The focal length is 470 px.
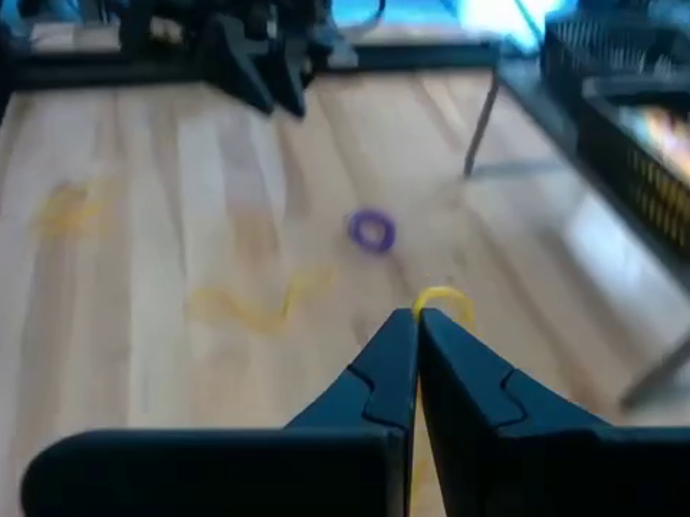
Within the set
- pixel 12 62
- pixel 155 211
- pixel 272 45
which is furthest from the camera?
pixel 12 62

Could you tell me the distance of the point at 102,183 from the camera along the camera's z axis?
0.50 meters

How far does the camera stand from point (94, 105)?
595 mm

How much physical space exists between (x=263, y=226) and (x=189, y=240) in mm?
72

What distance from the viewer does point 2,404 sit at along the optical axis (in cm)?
34.8

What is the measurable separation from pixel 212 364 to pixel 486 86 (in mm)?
577

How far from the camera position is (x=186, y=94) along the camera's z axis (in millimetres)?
628

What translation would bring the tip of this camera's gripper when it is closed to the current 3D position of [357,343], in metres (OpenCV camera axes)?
(-0.008, 0.054, 0.290)

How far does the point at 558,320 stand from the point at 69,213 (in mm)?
479

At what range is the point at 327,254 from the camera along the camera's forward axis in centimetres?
46.0

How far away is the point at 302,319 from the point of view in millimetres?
411

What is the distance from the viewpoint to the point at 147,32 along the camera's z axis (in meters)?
0.35

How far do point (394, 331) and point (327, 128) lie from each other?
54.1 cm

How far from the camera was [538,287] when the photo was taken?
1.475 feet

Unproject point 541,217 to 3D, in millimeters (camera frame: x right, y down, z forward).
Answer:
(224, -47, 519)

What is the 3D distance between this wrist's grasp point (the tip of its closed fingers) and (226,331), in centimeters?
31.6

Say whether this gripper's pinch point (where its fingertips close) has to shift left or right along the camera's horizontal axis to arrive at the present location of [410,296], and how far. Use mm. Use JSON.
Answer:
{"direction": "right", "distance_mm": 42}

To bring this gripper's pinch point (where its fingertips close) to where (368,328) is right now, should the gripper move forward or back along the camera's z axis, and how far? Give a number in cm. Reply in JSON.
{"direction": "forward", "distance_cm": 30.0}

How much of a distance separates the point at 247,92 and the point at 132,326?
0.21m

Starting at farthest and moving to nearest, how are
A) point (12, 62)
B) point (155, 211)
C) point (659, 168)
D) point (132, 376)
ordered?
point (12, 62)
point (155, 211)
point (132, 376)
point (659, 168)

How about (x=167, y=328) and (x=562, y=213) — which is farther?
(x=562, y=213)

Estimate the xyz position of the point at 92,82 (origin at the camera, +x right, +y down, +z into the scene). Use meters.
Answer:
(-0.318, -0.223, 0.616)

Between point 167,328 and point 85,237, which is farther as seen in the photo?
point 85,237

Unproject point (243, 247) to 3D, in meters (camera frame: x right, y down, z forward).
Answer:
(-0.096, -0.010, 0.459)

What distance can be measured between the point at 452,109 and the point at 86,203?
46.8 centimetres

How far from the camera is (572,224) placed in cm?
51.4
